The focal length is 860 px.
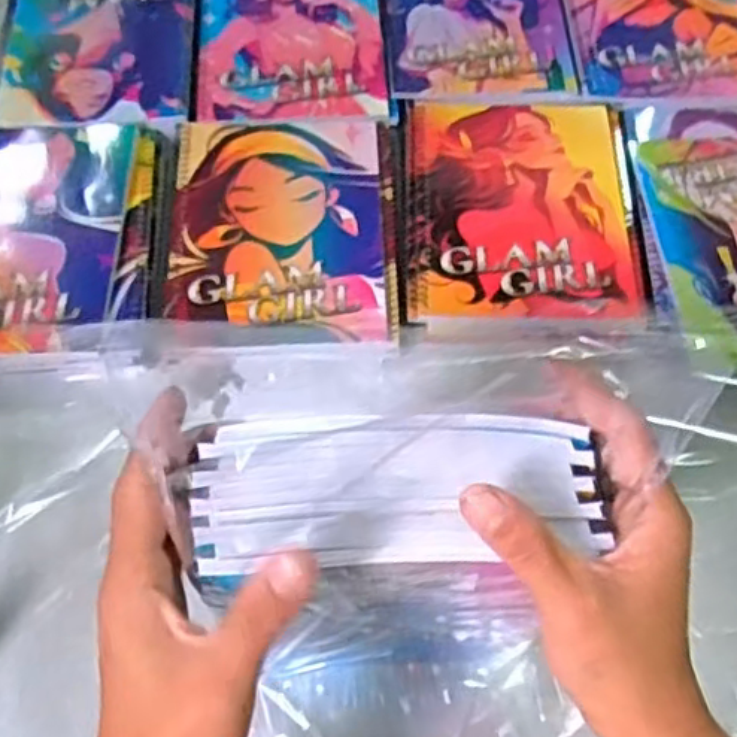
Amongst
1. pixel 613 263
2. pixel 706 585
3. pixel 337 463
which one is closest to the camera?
pixel 337 463

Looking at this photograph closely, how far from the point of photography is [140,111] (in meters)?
0.658

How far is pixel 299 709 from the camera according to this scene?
477mm

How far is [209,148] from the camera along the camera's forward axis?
0.639 metres

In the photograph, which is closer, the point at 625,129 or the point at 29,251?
the point at 29,251

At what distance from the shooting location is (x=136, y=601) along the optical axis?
11.98 inches

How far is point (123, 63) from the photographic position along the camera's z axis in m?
0.680

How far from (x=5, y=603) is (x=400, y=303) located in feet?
0.989

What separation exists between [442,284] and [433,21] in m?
0.263

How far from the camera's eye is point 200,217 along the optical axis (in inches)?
23.82

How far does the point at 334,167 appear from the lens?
2.070ft

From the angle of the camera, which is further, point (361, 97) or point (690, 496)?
point (361, 97)

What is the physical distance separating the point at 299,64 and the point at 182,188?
0.153 meters

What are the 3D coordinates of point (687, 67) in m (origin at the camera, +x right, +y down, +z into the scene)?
(0.256, -0.241, 0.685)

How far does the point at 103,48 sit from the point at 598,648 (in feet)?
1.980

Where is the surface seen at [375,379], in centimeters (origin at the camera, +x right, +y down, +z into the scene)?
(0.4, 0.7, 57.4)

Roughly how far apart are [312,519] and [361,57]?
0.477 meters

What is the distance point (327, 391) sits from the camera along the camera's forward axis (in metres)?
0.571

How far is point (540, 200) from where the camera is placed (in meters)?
0.613

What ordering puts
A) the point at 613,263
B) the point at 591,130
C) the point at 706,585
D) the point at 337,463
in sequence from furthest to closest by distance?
1. the point at 591,130
2. the point at 613,263
3. the point at 706,585
4. the point at 337,463

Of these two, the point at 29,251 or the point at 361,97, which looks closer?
the point at 29,251

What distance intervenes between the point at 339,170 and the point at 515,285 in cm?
15.8

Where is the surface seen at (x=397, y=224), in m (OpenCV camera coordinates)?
(0.020, -0.101, 0.605)
